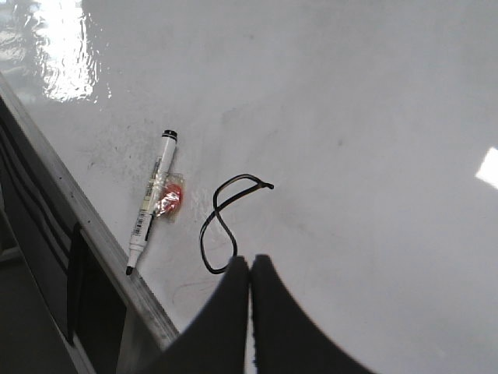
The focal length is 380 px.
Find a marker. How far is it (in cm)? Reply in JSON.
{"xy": [142, 227], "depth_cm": 35.9}
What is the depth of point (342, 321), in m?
0.272
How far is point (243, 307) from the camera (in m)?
0.086
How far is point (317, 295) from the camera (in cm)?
28.5
